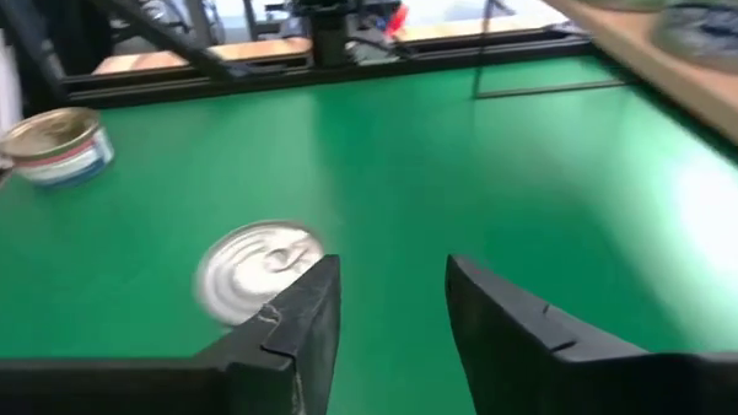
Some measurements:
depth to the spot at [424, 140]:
41.8 cm.
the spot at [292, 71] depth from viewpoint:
52.1 cm.
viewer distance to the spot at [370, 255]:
30.6 cm.
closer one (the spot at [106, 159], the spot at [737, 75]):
The spot at [737, 75].
